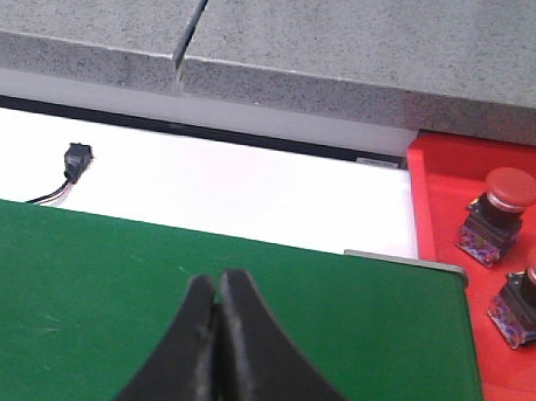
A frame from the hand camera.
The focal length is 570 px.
Q1. How far forward along the approach axis does the red button @ <513, 186> sit relative to the gripper's fingertips?
A1. 0.288 meters

Q2. How far should the hand move laterally to line up with the small black plug?
A2. 0.127 meters left

Q3. Give the along-axis distance from the fingertip plane to the small black plug.
A3. 0.385 meters

